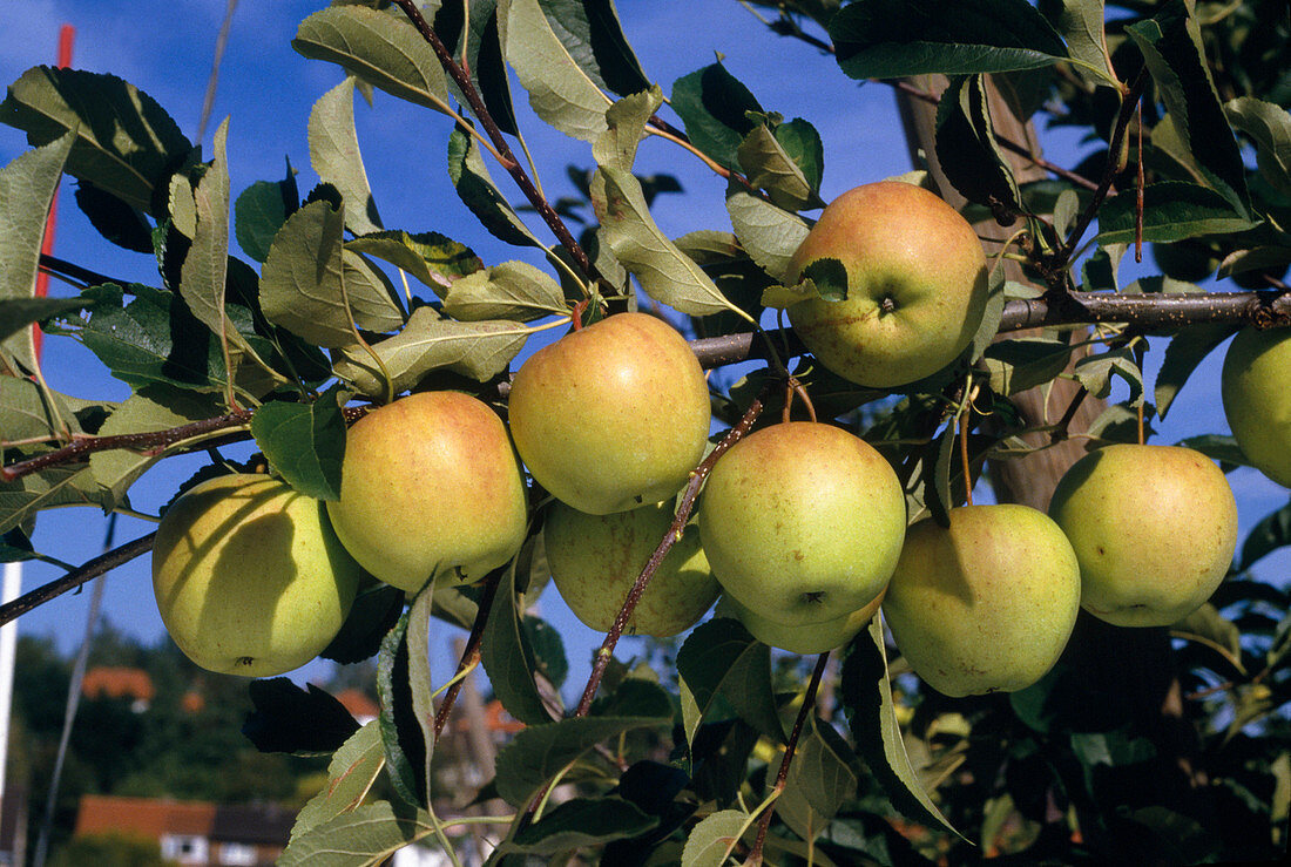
Input: Please estimate how far the green leaf at column 216, row 264 lies from the spot at column 715, row 679. Give it in m. A rough figure will do. Number only.
Output: 0.25
Input: Please estimate how far the thin twig at column 666, row 548 lies from the apple at column 250, row 577. Give it in m. A rough figure will do. Number only.
Output: 0.15
Input: Please estimate how far the spot at column 425, row 262 lies from the spot at column 425, row 550. Give it in m. A rough figure will do. Number only.
Output: 0.12
Input: please estimate depth for the thin twig at column 666, row 548
Give it in m. A rough figure will do. Number only.
Output: 0.43
Input: Depth-wise, which is further back, the spot at column 715, row 679 or the spot at column 425, row 550?
Output: spot at column 715, row 679
Input: Report the depth value at the green leaf at column 216, row 264. Give it in m. A rough figure will do. Number only.
Output: 0.44
Input: Tell me if the spot at column 917, row 53 is nearer to the camera than 0.2m. Yes or no?
Output: no
Input: The spot at column 425, row 262 — depth in m? A rough figure will do. Number only.
Output: 0.49
